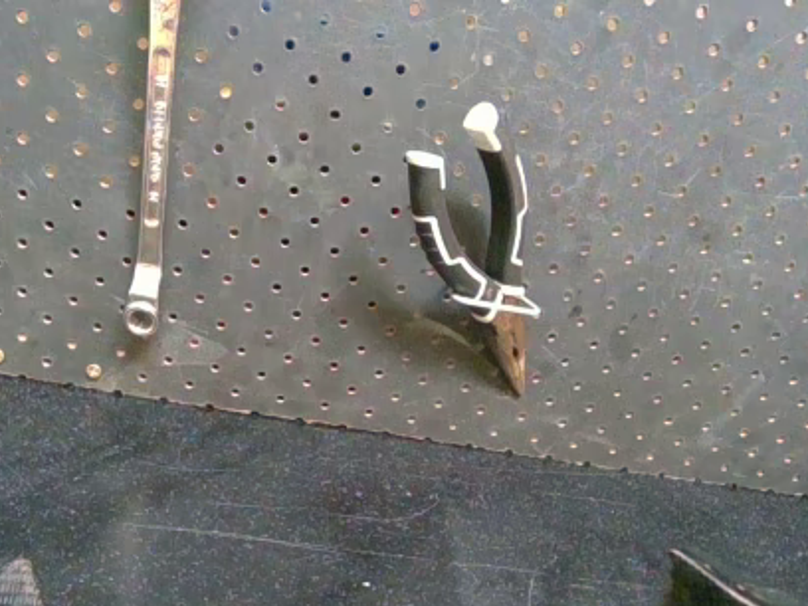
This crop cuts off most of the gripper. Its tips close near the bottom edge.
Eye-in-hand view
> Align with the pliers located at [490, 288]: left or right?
Right
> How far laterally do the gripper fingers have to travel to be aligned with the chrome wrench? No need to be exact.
Left 110 millimeters
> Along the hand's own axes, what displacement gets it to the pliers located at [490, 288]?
Right 61 millimeters, down 34 millimeters, forward 225 millimeters
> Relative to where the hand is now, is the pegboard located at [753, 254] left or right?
Right
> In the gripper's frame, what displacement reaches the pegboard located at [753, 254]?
Right 208 millimeters, down 28 millimeters, forward 273 millimeters
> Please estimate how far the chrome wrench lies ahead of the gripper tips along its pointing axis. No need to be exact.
222 millimeters
